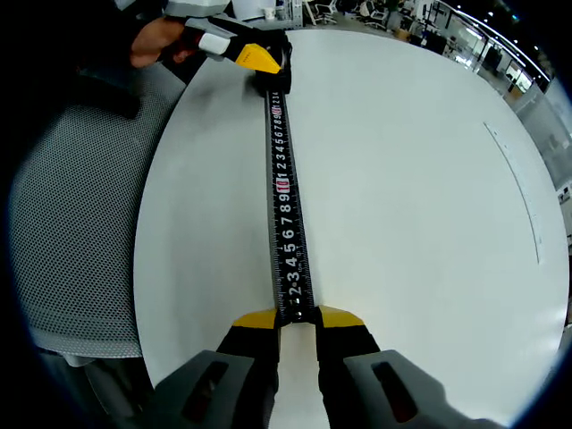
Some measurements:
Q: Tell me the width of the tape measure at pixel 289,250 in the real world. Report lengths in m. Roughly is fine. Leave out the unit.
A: 0.02
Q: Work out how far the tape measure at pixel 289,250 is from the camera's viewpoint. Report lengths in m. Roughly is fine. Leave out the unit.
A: 0.13
